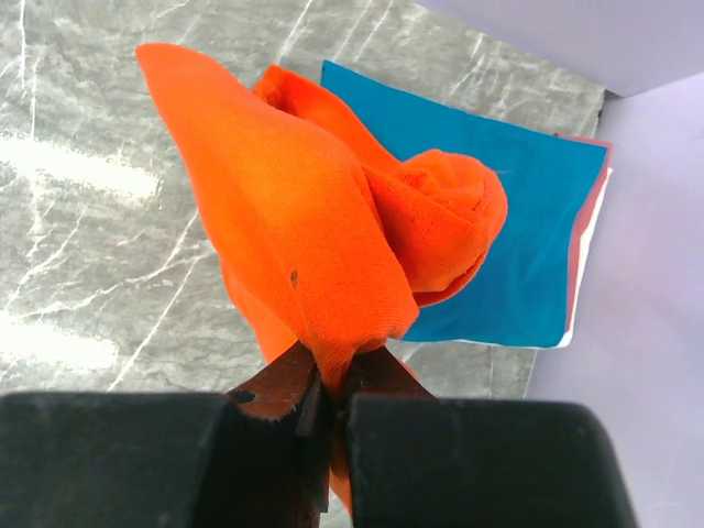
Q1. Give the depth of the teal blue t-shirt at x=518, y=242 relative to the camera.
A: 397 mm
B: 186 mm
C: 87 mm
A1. A: 397 mm

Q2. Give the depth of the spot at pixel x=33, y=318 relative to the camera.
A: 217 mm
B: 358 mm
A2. B: 358 mm

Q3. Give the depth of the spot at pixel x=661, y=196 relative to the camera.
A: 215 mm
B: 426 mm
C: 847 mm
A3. B: 426 mm

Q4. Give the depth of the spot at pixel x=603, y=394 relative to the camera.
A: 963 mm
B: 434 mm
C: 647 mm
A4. B: 434 mm

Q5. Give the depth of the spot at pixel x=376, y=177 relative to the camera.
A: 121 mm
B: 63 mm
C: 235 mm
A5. A: 121 mm

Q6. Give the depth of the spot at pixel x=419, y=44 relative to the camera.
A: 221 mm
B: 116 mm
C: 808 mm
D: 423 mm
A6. D: 423 mm

